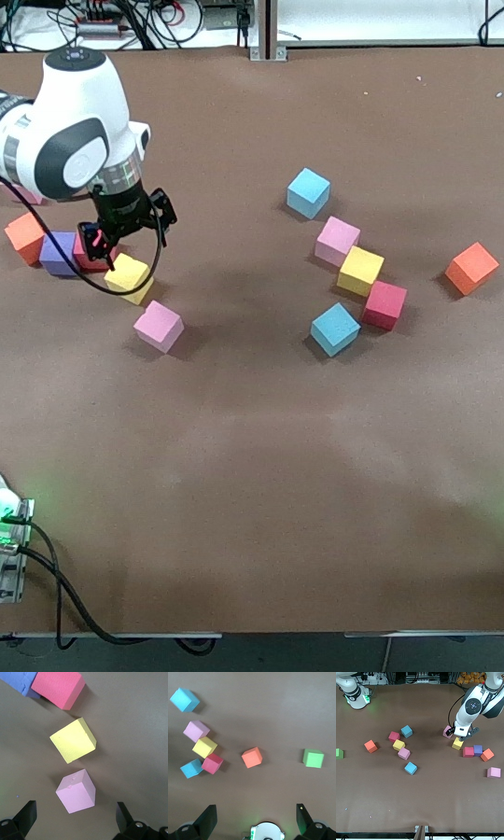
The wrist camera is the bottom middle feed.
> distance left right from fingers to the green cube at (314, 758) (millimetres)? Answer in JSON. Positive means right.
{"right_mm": 204}
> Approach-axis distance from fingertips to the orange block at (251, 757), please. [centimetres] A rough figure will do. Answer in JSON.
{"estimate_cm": 39}
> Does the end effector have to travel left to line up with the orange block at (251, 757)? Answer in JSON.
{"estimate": true}
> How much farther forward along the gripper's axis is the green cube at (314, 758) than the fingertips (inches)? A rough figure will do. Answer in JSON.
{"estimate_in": 15}
